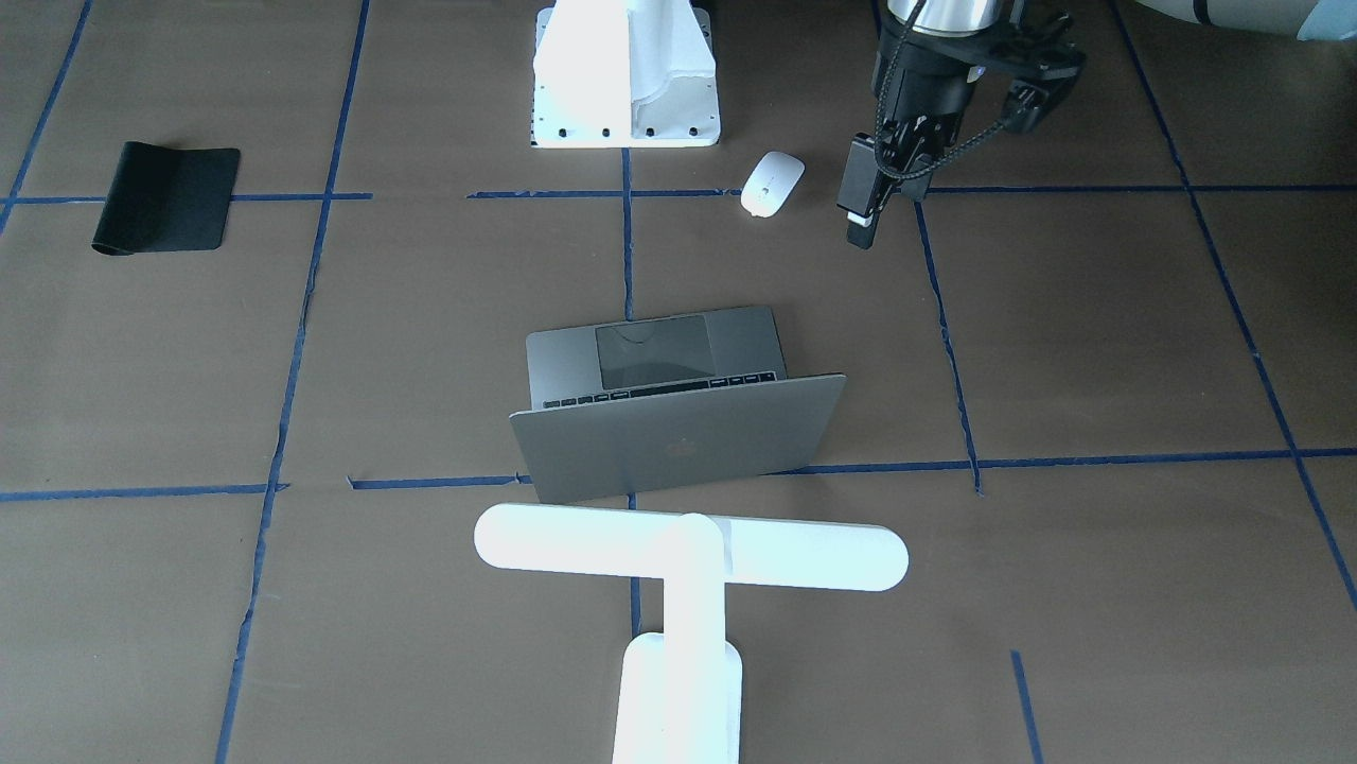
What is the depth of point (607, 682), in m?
0.746
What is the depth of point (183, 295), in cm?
90.2
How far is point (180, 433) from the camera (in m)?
0.833
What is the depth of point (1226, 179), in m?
1.059
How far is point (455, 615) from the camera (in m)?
0.765
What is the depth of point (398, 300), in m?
0.917
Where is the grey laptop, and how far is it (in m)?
(632, 407), 0.652 m
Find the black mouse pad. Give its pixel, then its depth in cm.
(160, 198), 95.9 cm
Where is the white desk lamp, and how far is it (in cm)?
(680, 695), 42.2 cm
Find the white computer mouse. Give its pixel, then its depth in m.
(772, 180), 0.986 m
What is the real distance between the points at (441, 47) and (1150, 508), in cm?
113.5
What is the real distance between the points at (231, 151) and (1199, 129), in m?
1.385
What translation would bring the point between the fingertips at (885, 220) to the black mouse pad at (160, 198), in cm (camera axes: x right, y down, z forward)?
-85.9, -10.3, 32.8
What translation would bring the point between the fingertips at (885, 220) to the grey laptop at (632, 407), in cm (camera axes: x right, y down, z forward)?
-22.0, 16.2, 2.1
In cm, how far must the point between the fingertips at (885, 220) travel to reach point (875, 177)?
10.7
